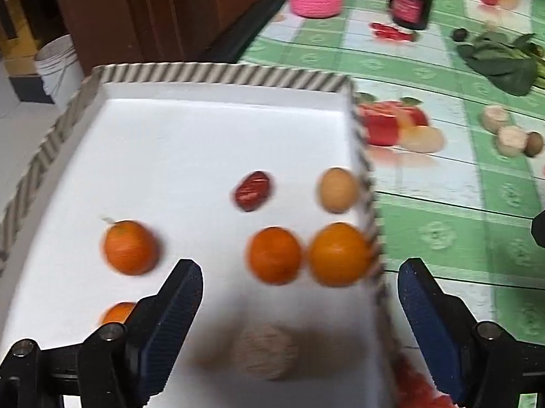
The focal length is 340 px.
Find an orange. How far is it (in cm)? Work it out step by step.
Position in the image: (338, 254)
Endpoints: (312, 274), (364, 237)
Apparent span = √((364 − 312)² + (274 − 237)²) = 64 px
Actual span ≈ 3.3 cm
Distance = focal length × actual span ÷ apparent span = 340 × 3.3 ÷ 64 = 17.5 cm
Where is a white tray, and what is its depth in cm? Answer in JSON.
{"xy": [160, 151], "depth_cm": 23.4}
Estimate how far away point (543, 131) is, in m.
0.281
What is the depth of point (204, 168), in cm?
22.9
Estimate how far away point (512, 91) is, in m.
0.322
